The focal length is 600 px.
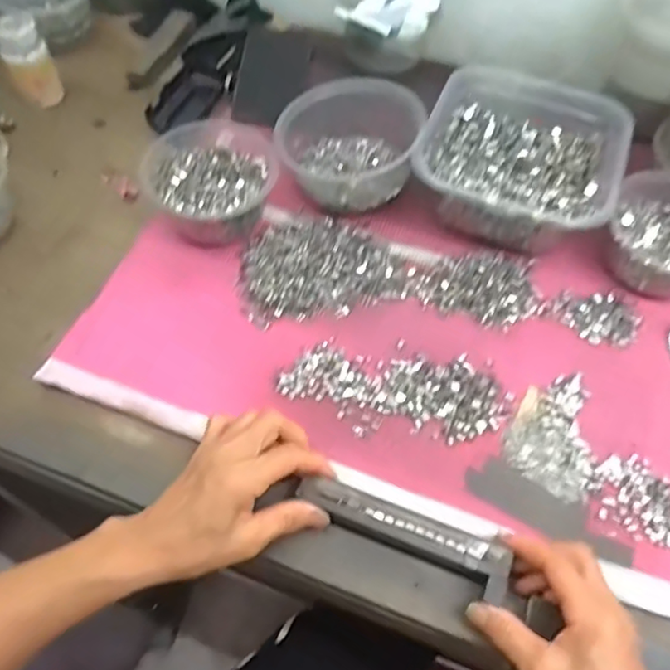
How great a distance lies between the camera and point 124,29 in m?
0.706

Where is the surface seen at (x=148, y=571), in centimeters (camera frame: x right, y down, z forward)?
(-11.6, 14.7, 37.4)

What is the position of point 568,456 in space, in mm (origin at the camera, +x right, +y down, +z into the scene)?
(175, 91, 450)

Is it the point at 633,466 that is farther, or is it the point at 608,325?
the point at 608,325

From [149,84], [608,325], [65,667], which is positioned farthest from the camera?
[65,667]

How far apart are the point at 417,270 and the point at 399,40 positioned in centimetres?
27.1

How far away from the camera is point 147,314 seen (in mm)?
483

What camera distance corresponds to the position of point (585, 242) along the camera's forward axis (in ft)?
1.839

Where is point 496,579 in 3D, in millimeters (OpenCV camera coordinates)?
(104, 157, 387)

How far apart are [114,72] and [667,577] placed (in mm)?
708

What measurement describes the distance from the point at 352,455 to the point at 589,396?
19.6 cm

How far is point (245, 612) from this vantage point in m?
1.048

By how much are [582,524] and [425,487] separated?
0.366ft

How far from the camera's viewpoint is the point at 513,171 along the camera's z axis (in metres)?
0.577

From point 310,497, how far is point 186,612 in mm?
745

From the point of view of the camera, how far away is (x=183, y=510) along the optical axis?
0.381 m

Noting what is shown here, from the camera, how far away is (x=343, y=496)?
0.413 meters

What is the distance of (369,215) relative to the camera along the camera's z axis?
567 millimetres

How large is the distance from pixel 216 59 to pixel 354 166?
0.808ft

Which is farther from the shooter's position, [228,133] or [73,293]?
[228,133]

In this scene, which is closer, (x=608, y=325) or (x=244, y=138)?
(x=608, y=325)

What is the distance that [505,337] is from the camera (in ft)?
1.656

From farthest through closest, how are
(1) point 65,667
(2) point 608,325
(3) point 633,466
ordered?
(1) point 65,667, (2) point 608,325, (3) point 633,466
